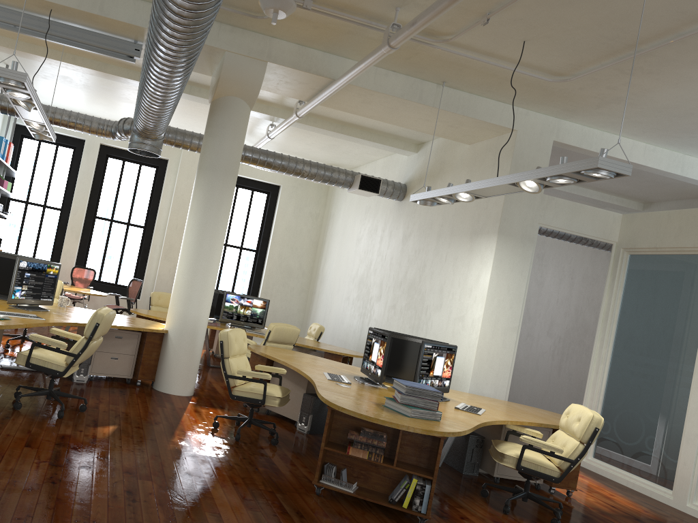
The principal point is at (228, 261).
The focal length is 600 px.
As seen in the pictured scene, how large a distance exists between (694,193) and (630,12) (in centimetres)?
659

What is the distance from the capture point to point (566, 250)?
13058 millimetres

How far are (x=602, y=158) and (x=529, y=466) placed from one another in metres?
2.60

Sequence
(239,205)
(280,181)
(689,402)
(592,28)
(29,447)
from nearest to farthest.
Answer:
1. (29,447)
2. (592,28)
3. (689,402)
4. (280,181)
5. (239,205)

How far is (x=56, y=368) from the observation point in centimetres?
532

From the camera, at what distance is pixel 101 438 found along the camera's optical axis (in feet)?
16.4

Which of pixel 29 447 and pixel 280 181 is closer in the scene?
pixel 29 447

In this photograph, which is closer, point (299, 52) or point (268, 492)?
point (268, 492)

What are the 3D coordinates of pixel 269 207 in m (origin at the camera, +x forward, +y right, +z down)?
(14.55, 1.00, -1.30)

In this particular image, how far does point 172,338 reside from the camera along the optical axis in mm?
7351

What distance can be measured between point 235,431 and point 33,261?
2849mm

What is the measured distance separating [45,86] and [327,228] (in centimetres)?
688

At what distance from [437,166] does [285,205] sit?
5.16 m

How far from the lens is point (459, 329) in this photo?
8.20 metres

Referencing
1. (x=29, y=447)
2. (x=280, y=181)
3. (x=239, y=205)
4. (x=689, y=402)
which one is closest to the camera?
(x=29, y=447)

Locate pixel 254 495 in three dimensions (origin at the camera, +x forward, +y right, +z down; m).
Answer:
(4.38, 0.19, 1.70)

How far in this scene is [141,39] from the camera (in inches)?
287

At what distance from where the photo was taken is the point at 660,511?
6.36 metres

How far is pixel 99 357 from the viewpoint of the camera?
7160mm

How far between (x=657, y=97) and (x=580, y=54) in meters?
1.40

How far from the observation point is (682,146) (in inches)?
317

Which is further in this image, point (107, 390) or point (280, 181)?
point (280, 181)

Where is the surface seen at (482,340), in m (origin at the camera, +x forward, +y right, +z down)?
(7.78, 3.28, 1.01)
